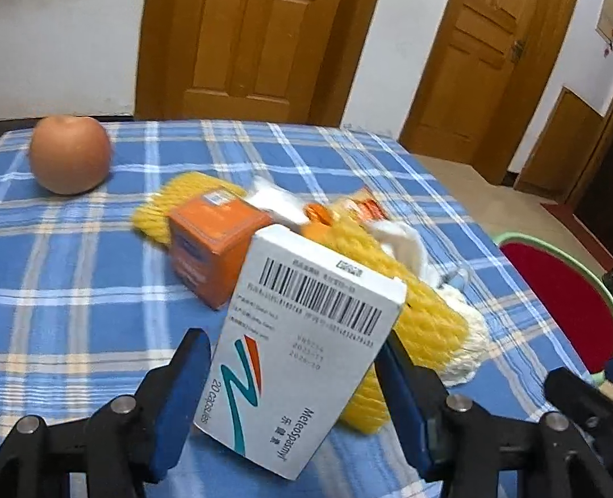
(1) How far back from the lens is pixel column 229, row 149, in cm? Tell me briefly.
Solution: In this image, the depth of pixel column 229, row 149 is roughly 35.4 cm.
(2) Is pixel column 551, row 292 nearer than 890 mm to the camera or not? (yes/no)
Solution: Yes.
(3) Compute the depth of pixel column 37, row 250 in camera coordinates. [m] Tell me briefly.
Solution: Pixel column 37, row 250 has a depth from the camera of 0.191 m.
